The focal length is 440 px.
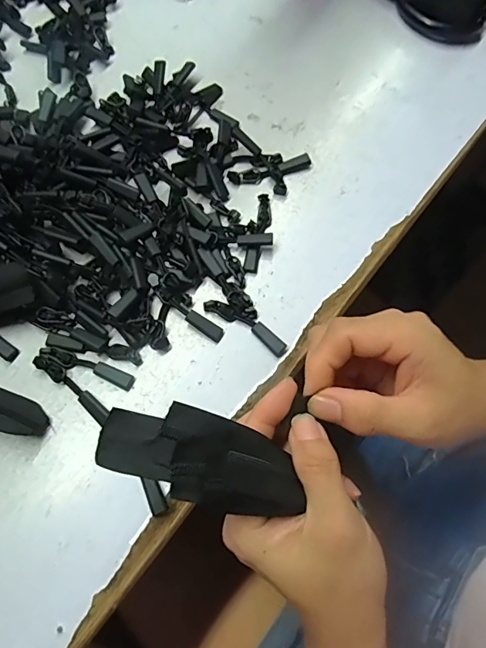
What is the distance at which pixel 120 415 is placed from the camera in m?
0.191

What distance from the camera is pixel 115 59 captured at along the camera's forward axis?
0.357 m

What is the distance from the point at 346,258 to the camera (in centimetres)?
29.5

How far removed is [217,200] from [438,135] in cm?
17.7

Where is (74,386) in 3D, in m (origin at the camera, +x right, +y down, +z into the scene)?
(-0.101, 0.038, 0.265)

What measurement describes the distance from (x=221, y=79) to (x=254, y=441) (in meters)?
0.287

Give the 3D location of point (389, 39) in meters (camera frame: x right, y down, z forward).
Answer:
(0.122, -0.236, 0.365)

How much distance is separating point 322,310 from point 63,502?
188 millimetres

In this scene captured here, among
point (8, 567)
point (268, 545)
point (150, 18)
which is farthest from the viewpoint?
point (150, 18)

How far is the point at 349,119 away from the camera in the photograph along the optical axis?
33.3cm

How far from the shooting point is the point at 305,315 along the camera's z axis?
0.919 ft

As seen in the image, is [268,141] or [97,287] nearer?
[97,287]

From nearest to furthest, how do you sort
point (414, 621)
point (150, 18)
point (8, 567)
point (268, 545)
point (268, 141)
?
point (268, 545)
point (8, 567)
point (414, 621)
point (268, 141)
point (150, 18)

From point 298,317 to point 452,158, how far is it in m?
0.172

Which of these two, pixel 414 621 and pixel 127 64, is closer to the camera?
pixel 414 621

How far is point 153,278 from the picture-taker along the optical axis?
27.5cm

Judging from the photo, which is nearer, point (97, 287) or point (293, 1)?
point (97, 287)

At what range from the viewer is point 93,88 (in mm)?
347

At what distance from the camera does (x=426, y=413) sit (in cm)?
20.5

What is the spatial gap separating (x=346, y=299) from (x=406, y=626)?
0.211 metres

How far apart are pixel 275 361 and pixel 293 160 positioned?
149mm

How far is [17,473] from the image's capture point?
249 mm

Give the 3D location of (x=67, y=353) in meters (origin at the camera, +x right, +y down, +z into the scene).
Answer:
(-0.107, 0.018, 0.269)
